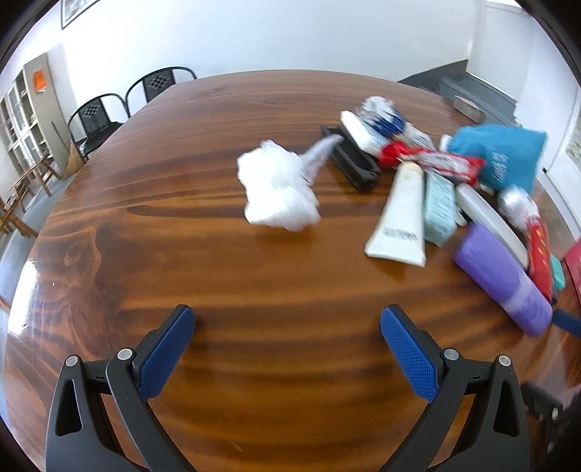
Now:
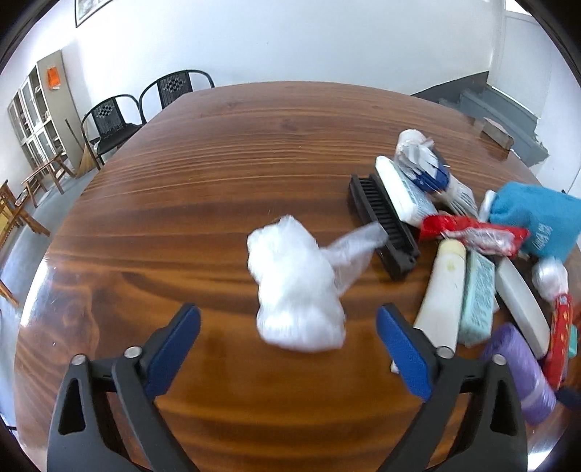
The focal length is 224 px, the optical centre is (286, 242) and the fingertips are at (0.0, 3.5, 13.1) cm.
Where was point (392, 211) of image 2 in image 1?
[354, 144]
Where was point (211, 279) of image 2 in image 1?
[207, 198]
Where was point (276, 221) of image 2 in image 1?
[259, 145]
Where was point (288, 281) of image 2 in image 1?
[271, 174]
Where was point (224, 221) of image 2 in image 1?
[215, 162]
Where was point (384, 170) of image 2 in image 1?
[347, 120]
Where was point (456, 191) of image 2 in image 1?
[413, 134]
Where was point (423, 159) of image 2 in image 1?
[379, 108]
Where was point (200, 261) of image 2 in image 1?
[196, 188]
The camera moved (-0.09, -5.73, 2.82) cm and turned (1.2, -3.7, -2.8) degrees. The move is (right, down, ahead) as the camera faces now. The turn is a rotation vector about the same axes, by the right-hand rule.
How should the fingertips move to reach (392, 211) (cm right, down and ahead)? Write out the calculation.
In image 1: (354, 144)
Lens distortion: too large to triangulate
Estimated depth ≈ 14.4 cm
Right of the camera ≈ 7.5 cm
Down from the camera ≈ -2.2 cm
Offset = (right, down, depth) - fingertips = (7.5, -2.2, 14.4) - (0.0, 3.5, 13.1) = (7.5, -5.7, 1.3) cm
Between the fingers? no
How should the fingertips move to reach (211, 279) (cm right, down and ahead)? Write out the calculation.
In image 1: (207, 198)
Lens distortion: small
With the camera's turn undone = (207, 198) rotated by (-1.2, 3.7, 2.8) degrees = (225, 200)
Disparity in y = 200 - 279 = -79 px
Pixels from centre = 200 - 242 = -42 px
Depth = (focal length · move down - pixels from centre · move ahead) / disparity = (224 · (-5.73) - (-42) · 2.82) / (-79) = (-1283.52 - (-118.44)) / (-79) = -1165.08 / (-79) = 14.7 cm
Right of the camera ≈ -5.1 cm
Down from the camera ≈ 2.6 cm
Offset = (right, down, depth) - fingertips = (-5.1, 2.6, 14.7) - (0.0, 3.5, 13.1) = (-5.1, -0.9, 1.6) cm
Between the fingers? no
